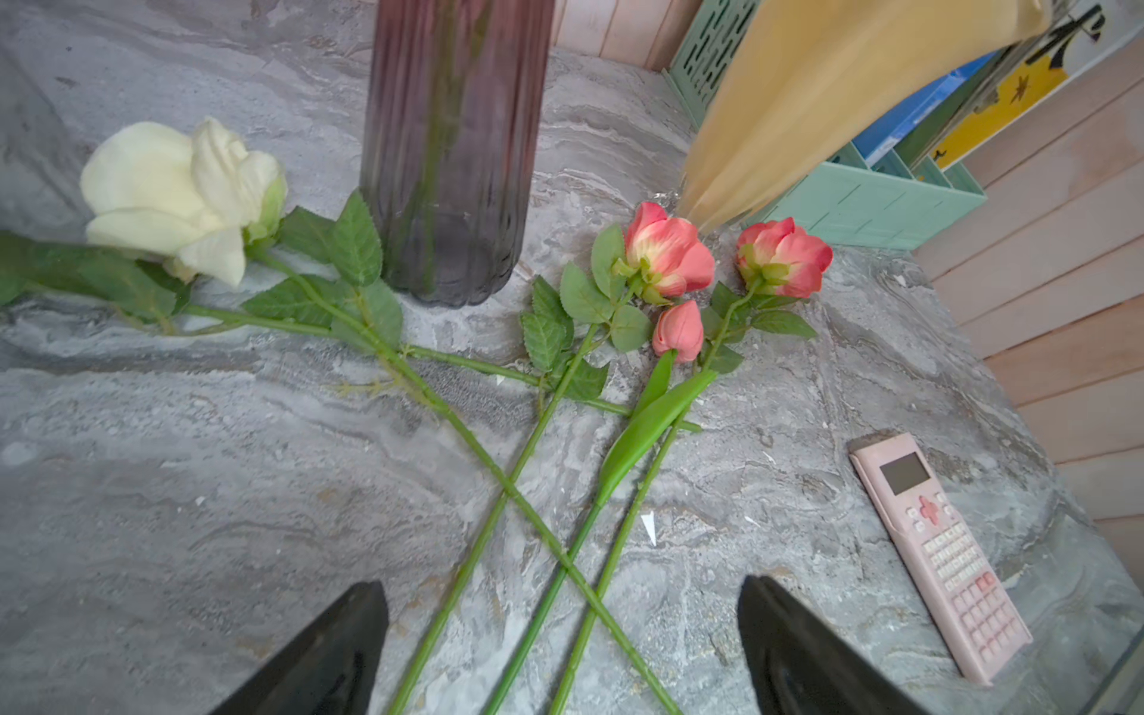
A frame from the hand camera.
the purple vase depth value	0.153 m
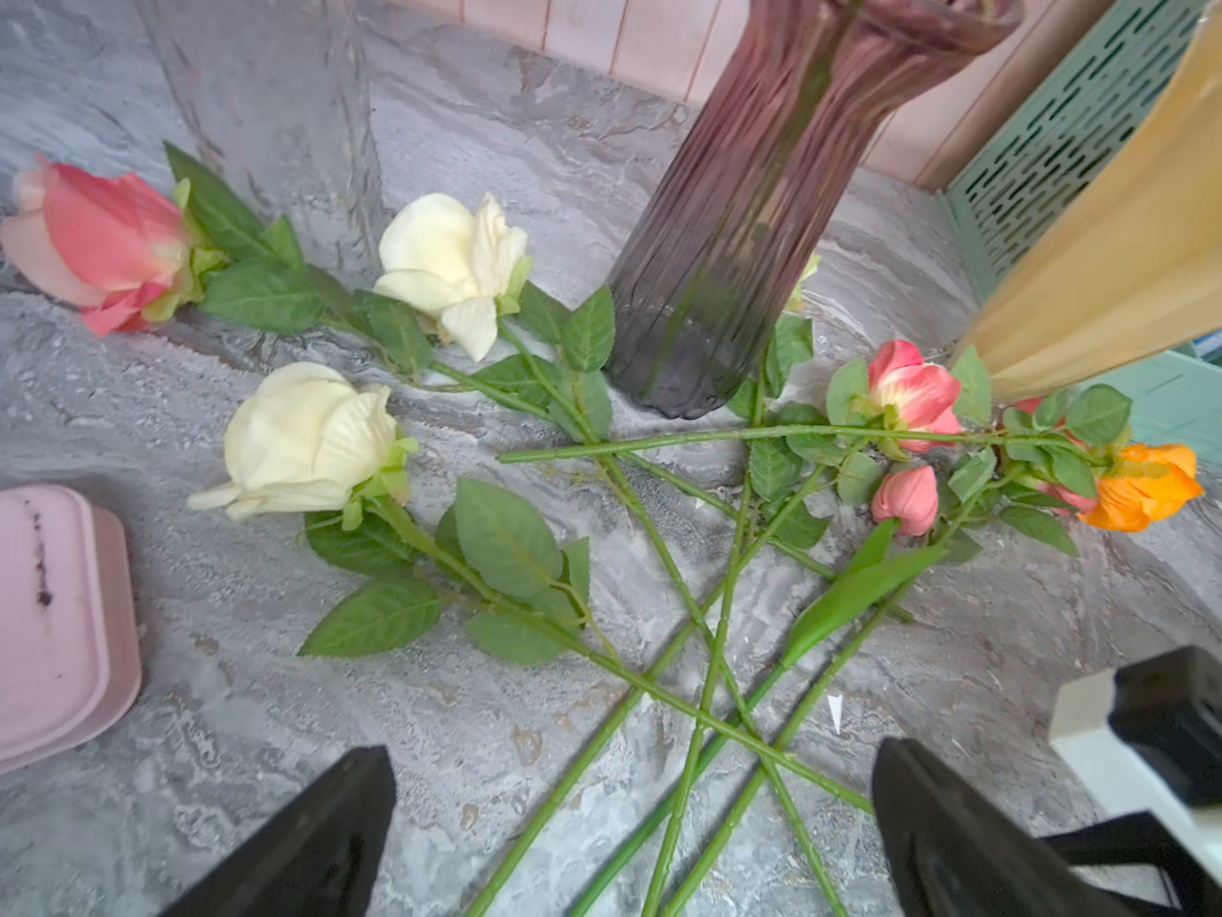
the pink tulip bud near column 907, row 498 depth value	0.316 m
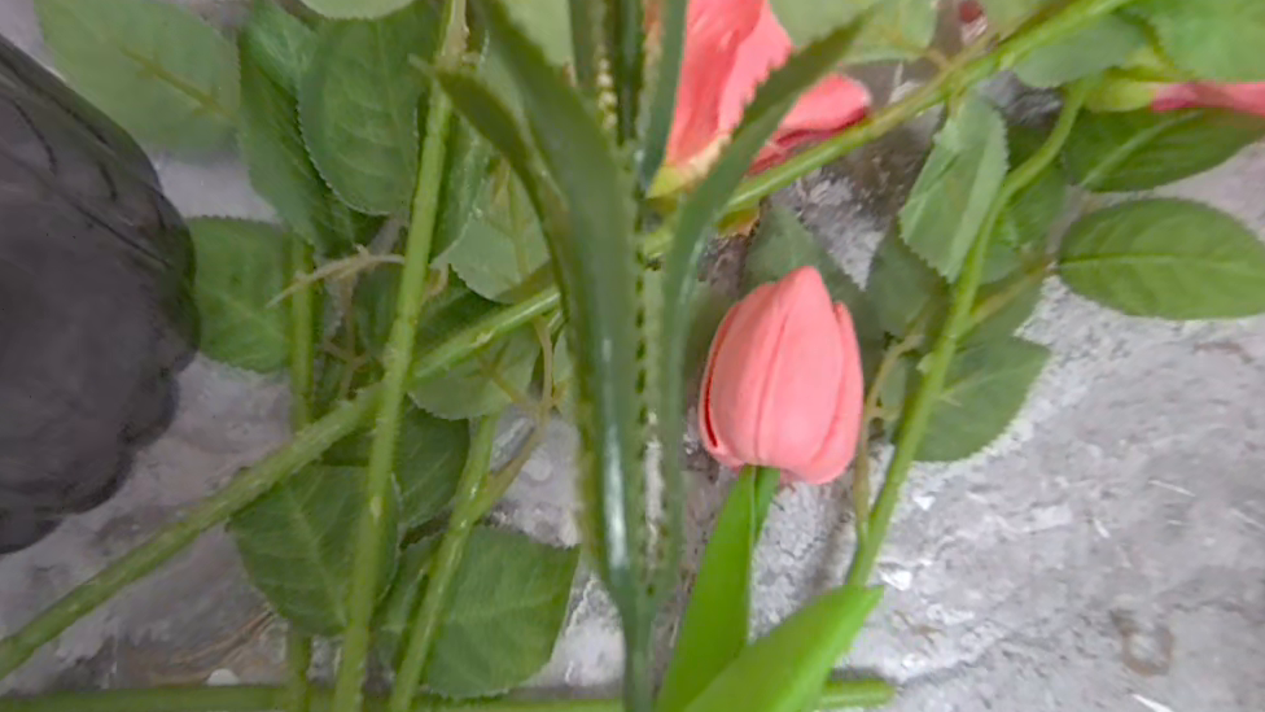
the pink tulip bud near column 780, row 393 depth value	0.182 m
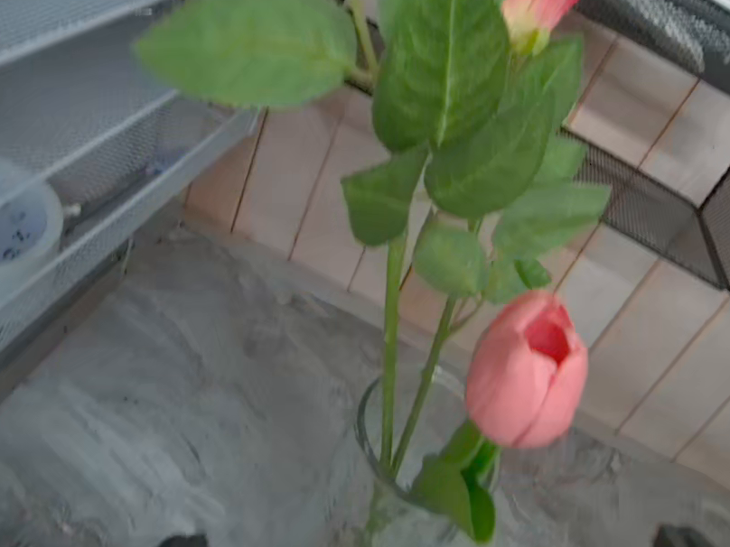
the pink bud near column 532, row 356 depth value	0.170 m
